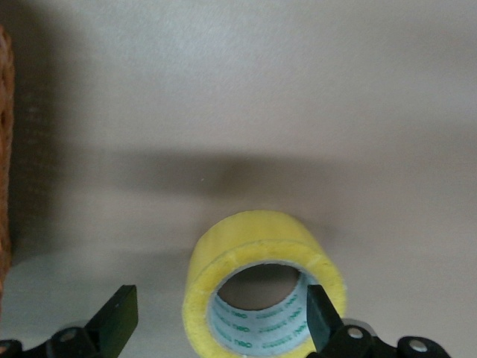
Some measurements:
How far sideways must you move the gripper to be aligned with the yellow roll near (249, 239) (cm)?
right 1.6 centimeters
how much further forward from fingertips to the yellow roll
(Unit: cm)
2.2 centimeters
